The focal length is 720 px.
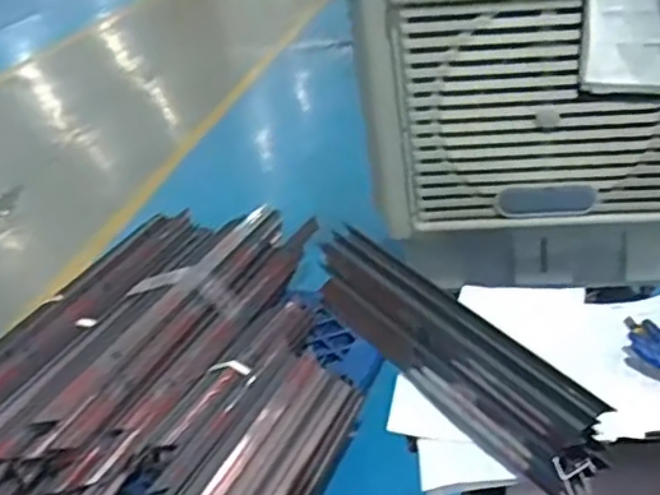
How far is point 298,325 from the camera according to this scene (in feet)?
7.299

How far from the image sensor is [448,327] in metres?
0.941

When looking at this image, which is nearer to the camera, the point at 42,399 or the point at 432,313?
the point at 432,313

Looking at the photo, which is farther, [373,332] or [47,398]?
[47,398]

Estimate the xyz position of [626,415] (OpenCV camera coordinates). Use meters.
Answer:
(0.506, 0.287, 1.152)

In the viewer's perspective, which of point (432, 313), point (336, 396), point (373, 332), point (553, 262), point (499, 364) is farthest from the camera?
point (553, 262)

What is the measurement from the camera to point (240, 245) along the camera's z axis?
242.0cm

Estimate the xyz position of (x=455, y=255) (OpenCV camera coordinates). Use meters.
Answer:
(0.410, 0.027, 2.314)

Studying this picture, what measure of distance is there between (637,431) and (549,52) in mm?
1111

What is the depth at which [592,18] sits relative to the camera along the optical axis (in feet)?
3.790

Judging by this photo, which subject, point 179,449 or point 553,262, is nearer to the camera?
point 179,449

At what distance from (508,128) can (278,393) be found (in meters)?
0.978

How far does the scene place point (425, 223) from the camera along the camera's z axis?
87.41 inches

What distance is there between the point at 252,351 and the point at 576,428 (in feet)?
4.506

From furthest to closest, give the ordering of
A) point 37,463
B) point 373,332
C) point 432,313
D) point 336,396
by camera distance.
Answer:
point 336,396, point 37,463, point 373,332, point 432,313

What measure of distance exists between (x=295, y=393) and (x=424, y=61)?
960mm

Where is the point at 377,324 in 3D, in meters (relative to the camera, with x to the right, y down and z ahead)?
(0.072, 0.116, 1.071)

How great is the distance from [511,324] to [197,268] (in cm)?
118.4

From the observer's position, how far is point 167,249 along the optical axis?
8.695ft

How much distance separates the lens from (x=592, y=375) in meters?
1.216

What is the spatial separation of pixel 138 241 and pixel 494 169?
1.376 m

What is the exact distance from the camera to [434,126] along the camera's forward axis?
2.054 meters

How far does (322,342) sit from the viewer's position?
2.258 meters
